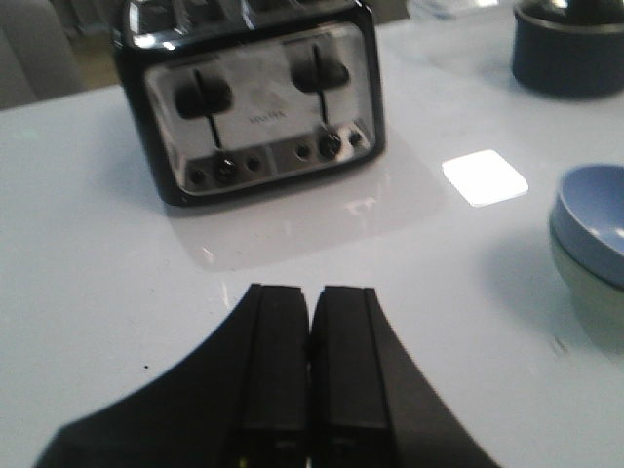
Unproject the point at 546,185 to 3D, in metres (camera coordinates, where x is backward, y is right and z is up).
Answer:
(-0.498, 0.242, 0.028)

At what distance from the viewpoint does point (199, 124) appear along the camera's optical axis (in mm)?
469

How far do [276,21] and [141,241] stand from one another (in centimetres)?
25.8

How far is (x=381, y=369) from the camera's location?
3.37 inches

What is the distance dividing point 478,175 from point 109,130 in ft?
1.725

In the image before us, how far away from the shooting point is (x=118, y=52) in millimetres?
436

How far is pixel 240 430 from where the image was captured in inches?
2.81

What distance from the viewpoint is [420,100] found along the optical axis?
0.683 meters

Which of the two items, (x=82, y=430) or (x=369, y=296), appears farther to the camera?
(x=369, y=296)

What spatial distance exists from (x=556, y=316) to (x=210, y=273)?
29.6cm

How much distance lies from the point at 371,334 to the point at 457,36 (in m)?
0.851

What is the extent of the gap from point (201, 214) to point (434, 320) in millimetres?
276

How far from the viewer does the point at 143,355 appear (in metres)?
0.384

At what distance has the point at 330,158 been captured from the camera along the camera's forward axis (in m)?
0.518

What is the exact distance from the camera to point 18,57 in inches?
55.07

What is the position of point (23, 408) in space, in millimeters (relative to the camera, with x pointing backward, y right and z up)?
(-358, -215, -145)

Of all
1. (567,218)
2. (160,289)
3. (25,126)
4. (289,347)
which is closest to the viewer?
(289,347)

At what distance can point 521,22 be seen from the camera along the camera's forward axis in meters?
0.636

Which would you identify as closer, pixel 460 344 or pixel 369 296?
pixel 369 296

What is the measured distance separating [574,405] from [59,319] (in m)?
0.411

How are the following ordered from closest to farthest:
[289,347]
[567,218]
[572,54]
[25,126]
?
1. [289,347]
2. [567,218]
3. [572,54]
4. [25,126]

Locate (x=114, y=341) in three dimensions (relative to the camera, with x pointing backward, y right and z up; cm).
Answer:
(-39.8, -16.4, -10.7)

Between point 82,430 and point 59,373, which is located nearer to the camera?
point 82,430
